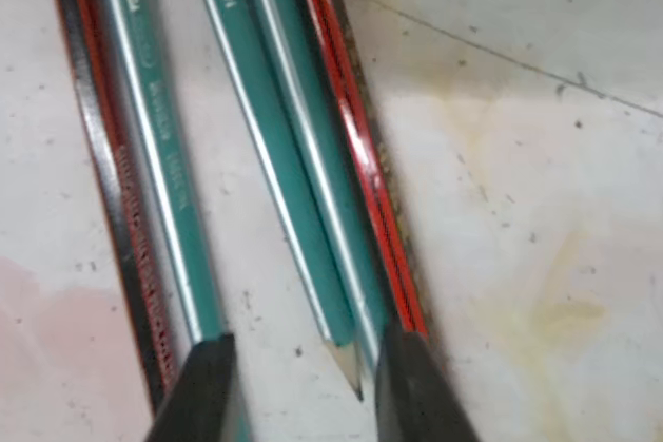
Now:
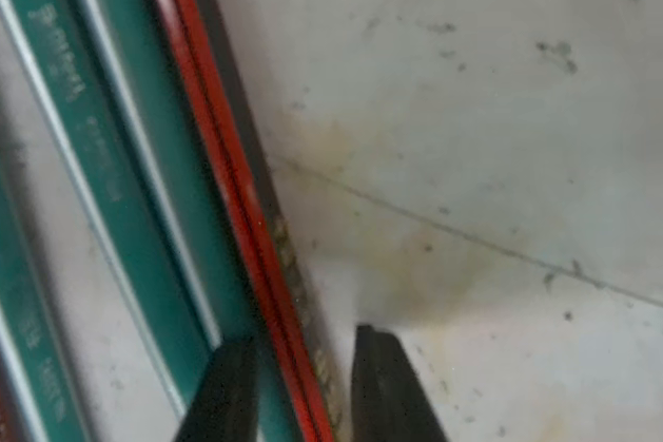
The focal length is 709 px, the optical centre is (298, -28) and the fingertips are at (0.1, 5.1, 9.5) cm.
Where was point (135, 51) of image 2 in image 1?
out of view
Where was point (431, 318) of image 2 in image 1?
[468, 127]
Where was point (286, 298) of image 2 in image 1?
[354, 92]
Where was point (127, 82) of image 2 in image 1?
out of view
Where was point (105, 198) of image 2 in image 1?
[224, 4]
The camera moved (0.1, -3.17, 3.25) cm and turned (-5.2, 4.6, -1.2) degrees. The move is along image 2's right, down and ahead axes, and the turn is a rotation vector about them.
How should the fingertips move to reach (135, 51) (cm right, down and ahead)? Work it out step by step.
Match in image 1: out of view, so can't triangulate
Depth by eye ≈ 8.0 cm
Right of the camera = (x − centre x) × depth / focal length = (135 − 298) × 8.0 / 709 = -1.8 cm
Down from the camera = (y − centre y) × depth / focal length = (51 − (-28)) × 8.0 / 709 = 0.9 cm
Offset = (right, down, depth) − fingertips = (-1.8, 0.9, 8.0) − (0.1, 5.1, 9.5) = (-1.9, -4.2, -1.5) cm
Between the fingers? no
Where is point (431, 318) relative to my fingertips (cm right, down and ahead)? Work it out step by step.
Match in image 1: (468, 127)
Lens distortion: small
Without the rotation = (468, 127) rotated by (5.2, -4.6, 1.2) degrees = (404, 62)
Parallax in y = 62 − 318 = -256 px
Pixels from centre = 62 − (-28) = 90 px
Depth = (focal length × move down − pixels from centre × move ahead) / parallax = (709 × (-3.17) − 90 × 3.25) / (-256) = (-2247.53 − 292.5) / (-256) = -2540.03 / (-256) = 9.9 cm
Right of the camera ≈ 1.9 cm
Down from the camera ≈ 4.5 cm
Offset = (right, down, depth) − fingertips = (1.9, 4.5, 9.9) − (0.1, 5.1, 9.5) = (1.8, -0.6, 0.4) cm
Between the fingers? maybe
